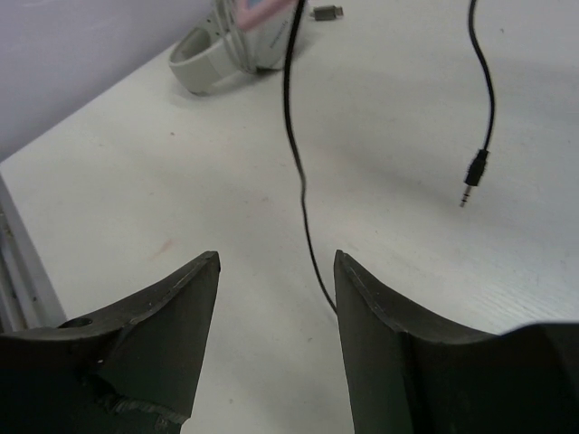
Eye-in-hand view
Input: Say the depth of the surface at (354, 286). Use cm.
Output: 10.6 centimetres
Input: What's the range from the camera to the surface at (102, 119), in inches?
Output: 21.4 inches
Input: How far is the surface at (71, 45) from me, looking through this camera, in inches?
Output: 22.5 inches
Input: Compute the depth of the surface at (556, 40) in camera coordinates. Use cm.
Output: 35.7 centimetres
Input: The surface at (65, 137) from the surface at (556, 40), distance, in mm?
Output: 648 millimetres
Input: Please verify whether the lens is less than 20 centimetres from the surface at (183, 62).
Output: No
